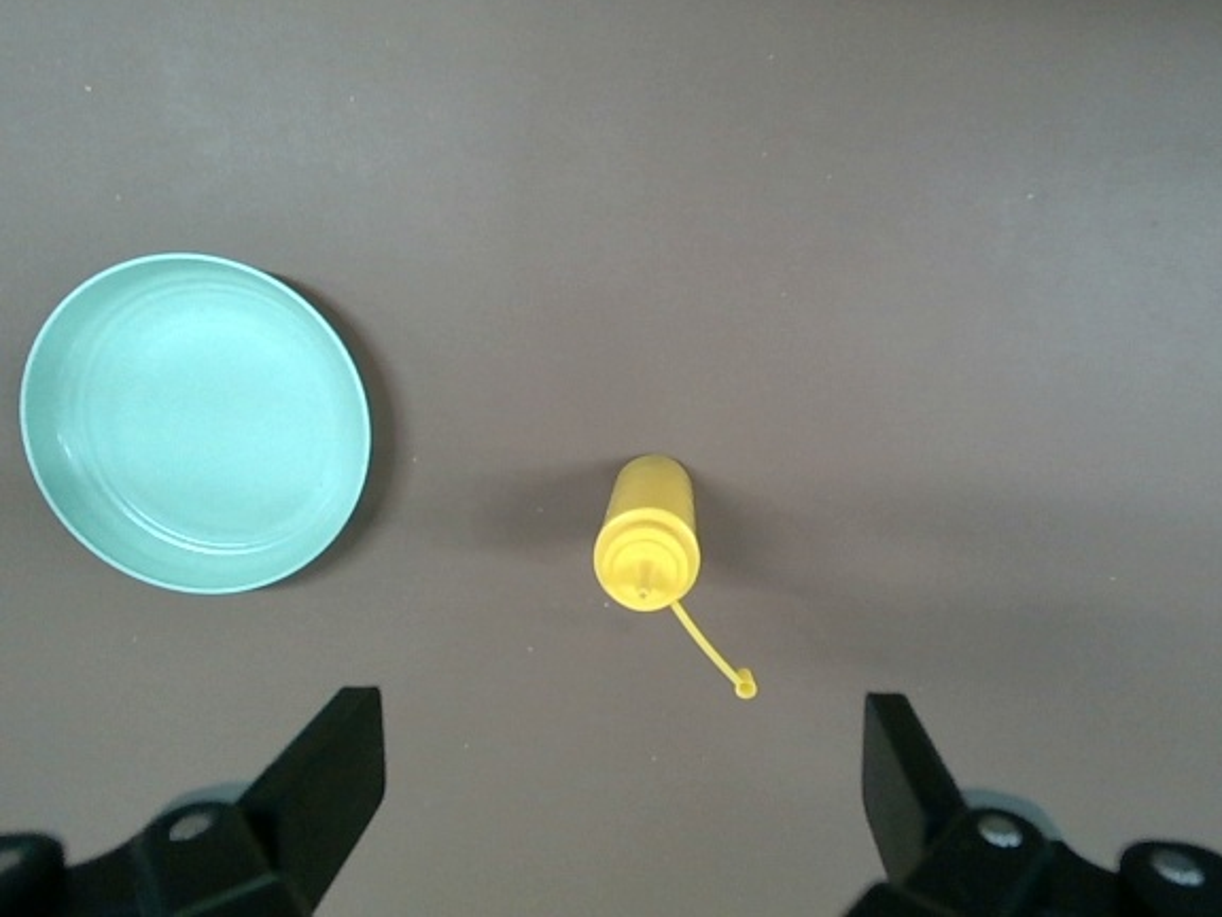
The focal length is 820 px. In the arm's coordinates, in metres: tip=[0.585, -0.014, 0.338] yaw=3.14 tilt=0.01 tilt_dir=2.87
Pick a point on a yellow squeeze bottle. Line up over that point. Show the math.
Yellow squeeze bottle: pixel (648, 557)
Going straight down, the gripper lands at: (653, 443)
Offset right in the image ≈ -0.001 m
Offset up in the image ≈ -0.025 m
Image right, in the arm's axes = (cos(yaw), sin(yaw)) = (cos(3.14), sin(3.14)) = (-1.000, 0.002)
Image up, in the arm's axes = (-sin(yaw), cos(yaw)) = (-0.002, -1.000)
Move = offset right * image right + offset up * image up = -0.001 * (-1.000, 0.002) + (-0.025) * (-0.002, -1.000) = (0.001, 0.025) m
Target = tip + move = (0.585, -0.014) + (0.001, 0.025) = (0.586, 0.011) m
Length of the move = sqrt(0.001^2 + 0.025^2) = 0.025 m
Lined up before the move (within 0.02 m)? 0.025 >= 0.02, so no
